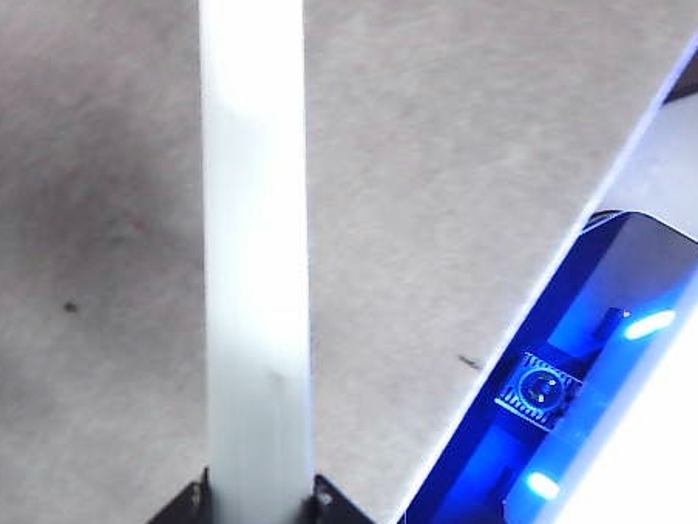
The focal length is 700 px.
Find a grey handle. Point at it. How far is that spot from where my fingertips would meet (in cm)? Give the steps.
Where the fingertips would meet: pixel (259, 499), depth ≈ 13.3 cm
Grey handle: pixel (257, 296), depth ≈ 11.4 cm
Ahead = object depth - fingertip depth = 11.4 - 13.3 = -1.9 cm
Right of the fingertips ≈ 0.0 cm
Down from the fingertips ≈ -3.7 cm
Total distance = √(ahead² + right² + down²) = √((-1.9)² + 0.0² + (-3.7)²) = 4.2 cm
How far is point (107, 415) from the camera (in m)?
0.28
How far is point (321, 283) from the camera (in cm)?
27.2
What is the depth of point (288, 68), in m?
0.11
